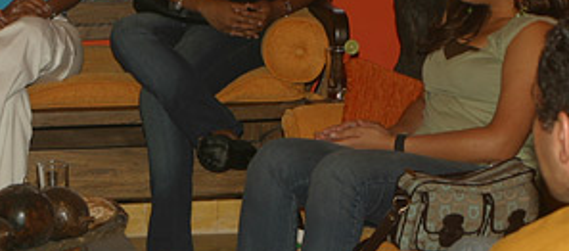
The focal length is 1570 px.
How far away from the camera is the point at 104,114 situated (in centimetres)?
452

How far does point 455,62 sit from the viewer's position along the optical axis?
138 inches

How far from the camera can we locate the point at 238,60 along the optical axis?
4.50 m

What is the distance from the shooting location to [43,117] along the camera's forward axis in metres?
4.48

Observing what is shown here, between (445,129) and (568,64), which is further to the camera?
(445,129)

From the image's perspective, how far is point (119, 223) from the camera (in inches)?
132

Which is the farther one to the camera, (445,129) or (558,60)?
(445,129)

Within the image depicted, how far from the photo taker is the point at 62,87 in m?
4.50

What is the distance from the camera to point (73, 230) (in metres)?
3.20

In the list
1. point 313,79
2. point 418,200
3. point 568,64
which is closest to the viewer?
point 568,64

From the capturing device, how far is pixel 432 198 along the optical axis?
3096 millimetres

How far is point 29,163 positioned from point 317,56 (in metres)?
0.97

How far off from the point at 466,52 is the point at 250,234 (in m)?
0.62

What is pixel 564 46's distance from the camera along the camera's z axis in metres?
1.94

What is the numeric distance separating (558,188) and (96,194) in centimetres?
289

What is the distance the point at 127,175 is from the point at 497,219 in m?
1.81

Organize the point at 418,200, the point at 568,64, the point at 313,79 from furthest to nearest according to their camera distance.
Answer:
the point at 313,79
the point at 418,200
the point at 568,64

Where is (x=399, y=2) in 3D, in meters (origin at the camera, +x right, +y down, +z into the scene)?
(0.34, -0.36, 4.66)

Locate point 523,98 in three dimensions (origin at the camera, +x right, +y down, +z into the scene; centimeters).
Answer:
(49, -6, 327)

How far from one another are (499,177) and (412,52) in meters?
1.45

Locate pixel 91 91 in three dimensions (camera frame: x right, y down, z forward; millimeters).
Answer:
(-559, -99, 4514)

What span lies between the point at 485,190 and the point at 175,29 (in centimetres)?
164

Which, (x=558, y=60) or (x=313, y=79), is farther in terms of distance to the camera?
(x=313, y=79)
